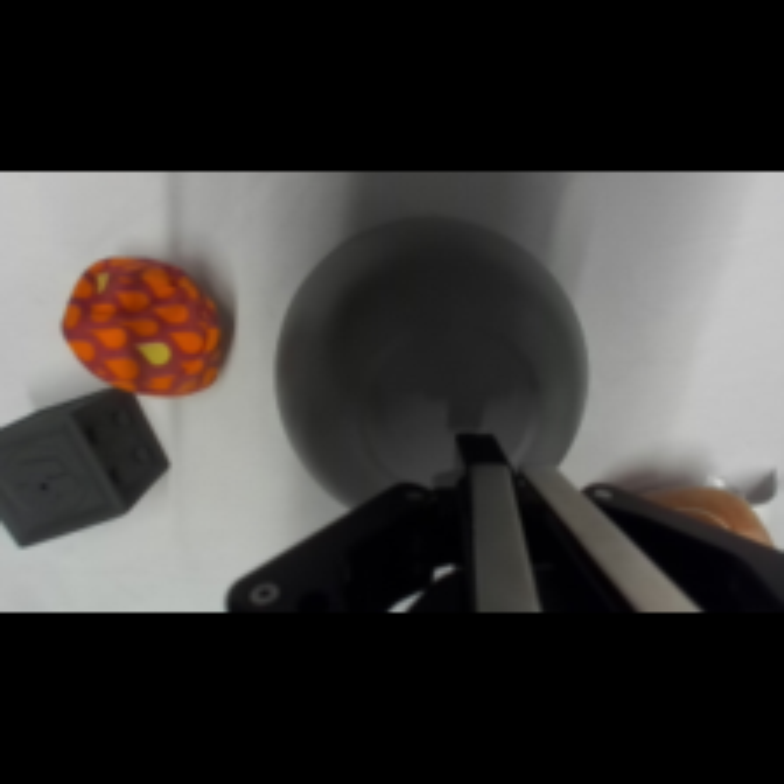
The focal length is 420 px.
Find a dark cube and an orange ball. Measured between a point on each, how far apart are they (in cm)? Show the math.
Dark cube: pixel (75, 463), depth: about 19.8 cm
Orange ball: pixel (145, 327), depth: about 18.6 cm
Offset in the image plane: about 7.3 cm
Depth offset = 19.8 - 18.6 = 1.2 cm
Straight-line distance = sqrt(offset in the image plane^2 + depth offset^2) = sqrt(7.3^2 + 1.2^2) = 7.4 cm
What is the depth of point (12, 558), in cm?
26.1
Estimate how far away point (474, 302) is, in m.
0.18
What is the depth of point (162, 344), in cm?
19.1
